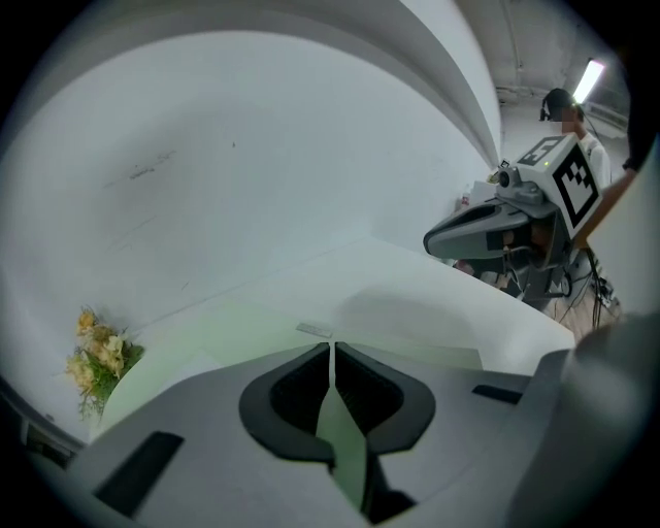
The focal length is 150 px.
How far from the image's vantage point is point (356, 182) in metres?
0.398

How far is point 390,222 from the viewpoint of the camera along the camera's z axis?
1.793 ft

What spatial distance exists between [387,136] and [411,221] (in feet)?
1.212

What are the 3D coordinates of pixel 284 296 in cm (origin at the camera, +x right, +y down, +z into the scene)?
(-9.3, 6.4, 30.2)

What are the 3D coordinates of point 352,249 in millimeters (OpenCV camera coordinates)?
(64, -46, 448)

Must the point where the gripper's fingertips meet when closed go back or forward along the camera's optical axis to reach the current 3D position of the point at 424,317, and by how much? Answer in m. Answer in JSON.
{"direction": "forward", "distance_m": 0.139}

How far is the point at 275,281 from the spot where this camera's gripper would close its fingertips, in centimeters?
26.8

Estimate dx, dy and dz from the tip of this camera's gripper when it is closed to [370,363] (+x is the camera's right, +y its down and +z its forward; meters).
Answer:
(0.014, 0.001, -0.035)

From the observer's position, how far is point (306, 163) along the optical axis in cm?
30.7

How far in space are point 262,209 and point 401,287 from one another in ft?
1.096

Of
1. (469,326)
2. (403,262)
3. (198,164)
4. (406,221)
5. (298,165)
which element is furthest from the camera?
(406,221)

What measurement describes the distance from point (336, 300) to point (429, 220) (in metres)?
0.767

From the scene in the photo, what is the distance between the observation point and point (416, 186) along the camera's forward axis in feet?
1.854

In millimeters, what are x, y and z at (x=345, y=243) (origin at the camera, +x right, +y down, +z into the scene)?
(47, -63, 465)

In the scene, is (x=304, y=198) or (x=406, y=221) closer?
(x=304, y=198)

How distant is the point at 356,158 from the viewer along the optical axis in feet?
1.207

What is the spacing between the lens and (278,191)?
0.983 feet

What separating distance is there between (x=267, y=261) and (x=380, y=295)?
0.257m

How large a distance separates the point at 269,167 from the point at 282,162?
2.9cm

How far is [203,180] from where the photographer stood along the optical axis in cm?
21.2

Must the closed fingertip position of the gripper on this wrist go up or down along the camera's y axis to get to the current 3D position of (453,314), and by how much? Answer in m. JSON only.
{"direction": "down", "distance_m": 0.042}

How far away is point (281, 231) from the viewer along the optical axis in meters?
0.337

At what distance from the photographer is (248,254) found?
0.311 metres

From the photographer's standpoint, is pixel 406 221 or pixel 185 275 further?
pixel 406 221

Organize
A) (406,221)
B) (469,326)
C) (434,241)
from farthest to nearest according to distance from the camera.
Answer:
(406,221) → (469,326) → (434,241)

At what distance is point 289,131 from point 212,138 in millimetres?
149

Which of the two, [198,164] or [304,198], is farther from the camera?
[304,198]
